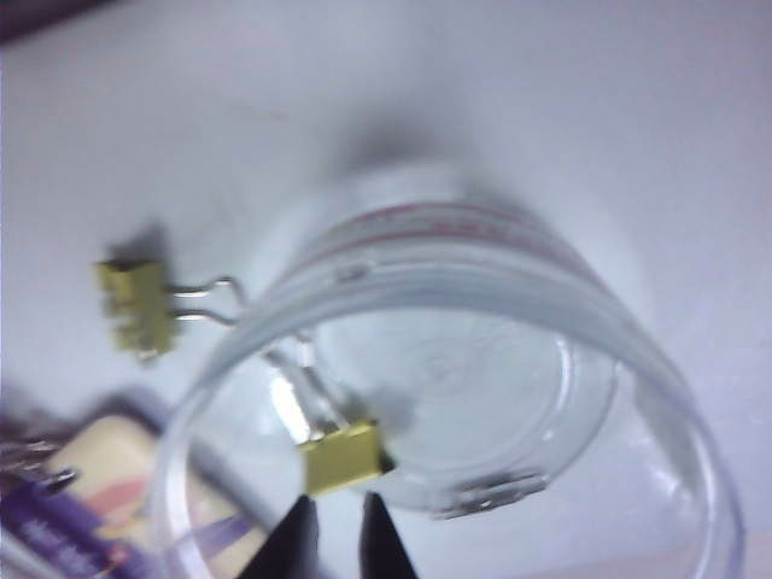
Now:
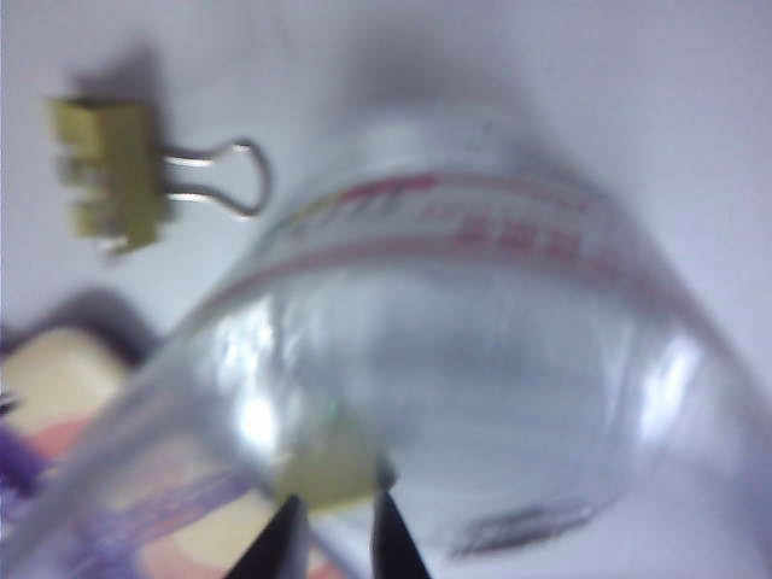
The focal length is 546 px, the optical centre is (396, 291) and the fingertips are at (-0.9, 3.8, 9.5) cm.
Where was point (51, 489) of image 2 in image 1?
[102, 541]
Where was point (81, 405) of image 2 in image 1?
[123, 472]
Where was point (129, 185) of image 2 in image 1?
[151, 314]
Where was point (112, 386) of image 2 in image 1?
[145, 455]
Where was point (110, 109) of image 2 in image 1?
[137, 268]
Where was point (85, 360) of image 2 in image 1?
[124, 438]
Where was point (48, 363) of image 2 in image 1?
[97, 444]
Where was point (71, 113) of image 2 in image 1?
[111, 273]
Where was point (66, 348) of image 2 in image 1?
[110, 431]
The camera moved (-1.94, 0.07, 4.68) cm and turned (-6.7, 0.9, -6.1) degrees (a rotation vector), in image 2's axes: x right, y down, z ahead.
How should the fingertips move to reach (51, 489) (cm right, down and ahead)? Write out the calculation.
Match in image 1: (102, 541)
Lens distortion: small
Without the rotation = (102, 541) rotated by (6.7, -0.9, 6.1) degrees = (83, 438)
Shift in y = 438 − 489 = -51 px
Pixels from centre = 438 − 291 = 147 px
Depth = (focal length × move down − pixels from centre × move ahead) / shift = (546 × 0.07 − 147 × 4.68) / (-51) = (38.22 − 687.96) / (-51) = -649.74 / (-51) = 12.7 cm
Right of the camera = (x − centre x) × depth / focal length = (51 − 396) × 12.7 / 546 = -8.0 cm
Down from the camera = (y − centre y) × depth / focal length = (489 − 291) × 12.7 / 546 = 4.6 cm
Offset = (right, down, depth) − fingertips = (-8.0, 4.6, 12.7) − (-0.9, 3.8, 9.5) = (-7.1, 0.8, 3.2) cm
Would the fingertips close on that exact spot? no
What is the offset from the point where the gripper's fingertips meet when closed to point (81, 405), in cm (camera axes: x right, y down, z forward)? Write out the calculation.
Match in image 1: (123, 472)
Lens distortion: small
Without the rotation = (123, 472) rotated by (6.7, -0.9, 6.1) degrees = (106, 375)
Shift in y = 375 − 405 = -30 px
Pixels from centre = 375 − 291 = 84 px
Depth = (focal length × move down − pixels from centre × move ahead) / shift = (546 × 0.07 − 84 × 4.68) / (-30) = (38.22 − 393.12) / (-30) = -354.9 / (-30) = 11.8 cm
Right of the camera = (x − centre x) × depth / focal length = (81 − 396) × 11.8 / 546 = -6.8 cm
Down from the camera = (y − centre y) × depth / focal length = (405 − 291) × 11.8 / 546 = 2.5 cm
Offset = (right, down, depth) − fingertips = (-6.8, 2.5, 11.8) − (-0.9, 3.8, 9.5) = (-5.9, -1.3, 2.3) cm
Would the fingertips close on that exact spot? no
